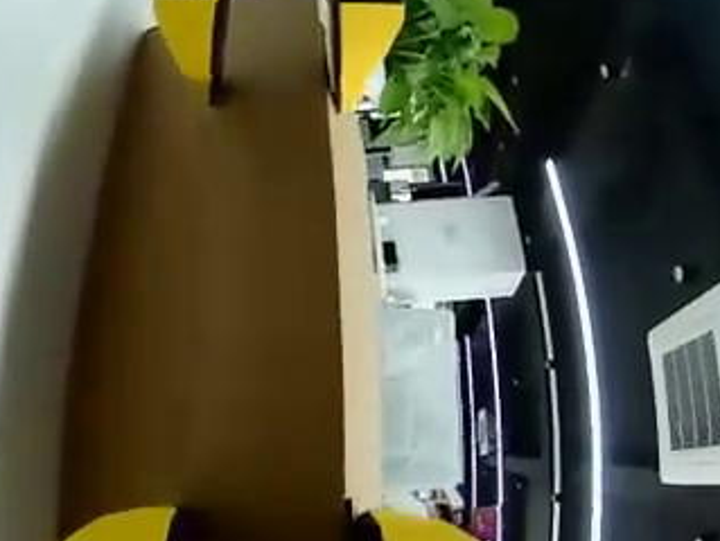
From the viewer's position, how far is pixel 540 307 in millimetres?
5516

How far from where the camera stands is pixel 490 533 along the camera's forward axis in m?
2.995

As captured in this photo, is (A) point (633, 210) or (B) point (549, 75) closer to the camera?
(A) point (633, 210)

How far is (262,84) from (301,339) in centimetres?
10.5

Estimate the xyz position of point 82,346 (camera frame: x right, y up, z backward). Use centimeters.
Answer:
(-8.9, -2.4, -13.3)

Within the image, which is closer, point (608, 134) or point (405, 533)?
point (405, 533)

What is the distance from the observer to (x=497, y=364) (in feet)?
18.672

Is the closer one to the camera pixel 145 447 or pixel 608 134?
pixel 145 447

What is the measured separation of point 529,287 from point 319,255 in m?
5.815

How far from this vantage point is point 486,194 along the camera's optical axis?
5.426 meters

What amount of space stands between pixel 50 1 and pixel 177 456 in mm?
179

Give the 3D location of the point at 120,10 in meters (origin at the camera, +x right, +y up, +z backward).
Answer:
(-0.113, 0.137, -0.193)

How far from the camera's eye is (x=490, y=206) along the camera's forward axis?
5.387 m

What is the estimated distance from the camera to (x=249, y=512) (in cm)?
10.4

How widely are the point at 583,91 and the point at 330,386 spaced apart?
430.9 centimetres

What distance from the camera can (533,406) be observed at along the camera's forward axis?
5501 millimetres

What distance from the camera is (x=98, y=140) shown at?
0.172 meters

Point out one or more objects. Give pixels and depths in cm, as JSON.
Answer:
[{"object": "lid", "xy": [220, 336], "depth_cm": 12.4}]
